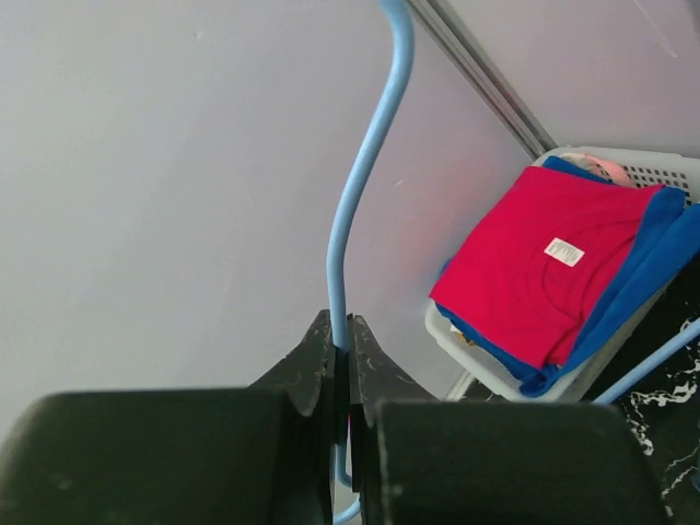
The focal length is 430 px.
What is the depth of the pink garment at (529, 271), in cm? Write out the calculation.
Real size ~ 25.1 cm
Endpoints: (490, 340), (583, 179)
Apparent size = sqrt((583 - 490)**2 + (340 - 179)**2) = 186 px
Distance from the camera = focal length * real size / apparent size = 430 * 25.1 / 186 = 58.0 cm
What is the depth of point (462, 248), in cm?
63.2
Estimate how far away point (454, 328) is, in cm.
64.1
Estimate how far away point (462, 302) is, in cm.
60.0
